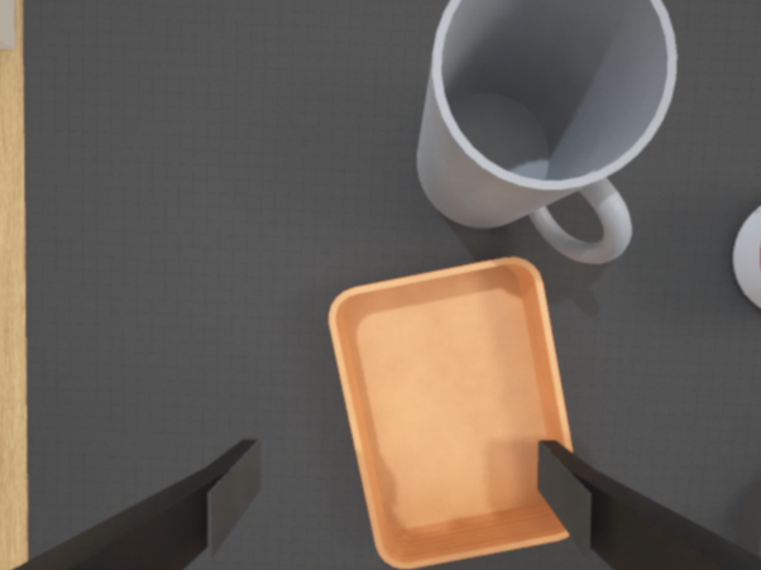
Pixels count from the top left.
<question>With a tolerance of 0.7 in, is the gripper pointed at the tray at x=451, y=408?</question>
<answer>Nope</answer>
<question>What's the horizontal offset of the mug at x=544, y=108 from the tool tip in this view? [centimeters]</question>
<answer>right 8.2</answer>
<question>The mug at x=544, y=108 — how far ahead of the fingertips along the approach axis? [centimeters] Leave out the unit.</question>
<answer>10.0</answer>
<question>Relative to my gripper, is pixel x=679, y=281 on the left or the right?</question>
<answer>right</answer>
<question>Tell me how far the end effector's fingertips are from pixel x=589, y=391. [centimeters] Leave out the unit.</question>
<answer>17.4</answer>
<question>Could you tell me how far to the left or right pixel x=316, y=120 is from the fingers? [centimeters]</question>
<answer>left 5.1</answer>
